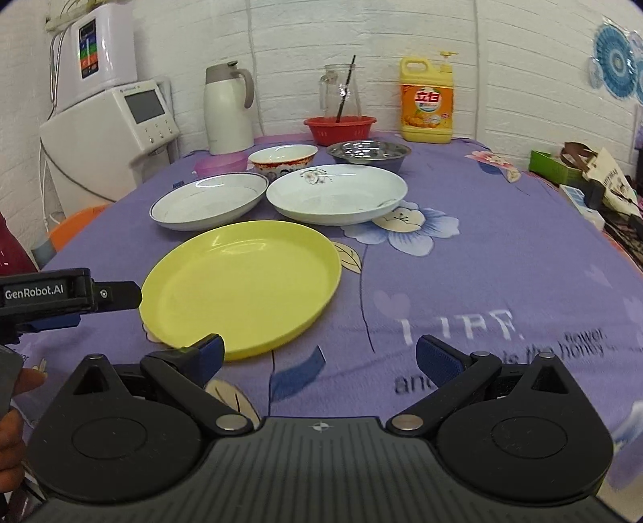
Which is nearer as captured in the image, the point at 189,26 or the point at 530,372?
the point at 530,372

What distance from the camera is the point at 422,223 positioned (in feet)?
1.076

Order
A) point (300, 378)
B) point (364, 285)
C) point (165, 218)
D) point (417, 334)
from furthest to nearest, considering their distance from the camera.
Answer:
1. point (165, 218)
2. point (364, 285)
3. point (417, 334)
4. point (300, 378)

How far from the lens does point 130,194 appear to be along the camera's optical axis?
53.0cm

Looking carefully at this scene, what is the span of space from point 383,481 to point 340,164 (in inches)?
16.96

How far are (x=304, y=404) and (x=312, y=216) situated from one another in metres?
0.193

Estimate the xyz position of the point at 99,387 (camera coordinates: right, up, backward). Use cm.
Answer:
(-6.7, -3.8, -6.6)

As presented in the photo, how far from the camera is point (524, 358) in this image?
154 millimetres

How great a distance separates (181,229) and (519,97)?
38.30 inches

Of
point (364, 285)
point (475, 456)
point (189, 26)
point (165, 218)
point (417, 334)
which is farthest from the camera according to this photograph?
point (189, 26)

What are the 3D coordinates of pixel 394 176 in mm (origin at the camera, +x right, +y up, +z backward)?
(97, 113, -380)

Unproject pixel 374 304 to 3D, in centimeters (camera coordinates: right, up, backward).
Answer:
(4.0, -3.3, -22.9)

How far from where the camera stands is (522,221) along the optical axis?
0.323m

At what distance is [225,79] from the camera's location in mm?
635

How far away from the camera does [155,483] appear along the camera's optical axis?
0.110ft

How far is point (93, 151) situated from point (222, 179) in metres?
0.545

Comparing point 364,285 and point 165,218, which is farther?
point 165,218

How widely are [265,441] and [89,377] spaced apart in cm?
5.8

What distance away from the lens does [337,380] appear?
0.533 feet

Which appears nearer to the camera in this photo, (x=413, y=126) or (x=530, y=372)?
(x=530, y=372)

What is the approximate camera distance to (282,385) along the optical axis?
158 millimetres

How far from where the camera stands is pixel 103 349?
0.196 m

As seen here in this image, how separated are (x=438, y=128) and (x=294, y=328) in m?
0.692
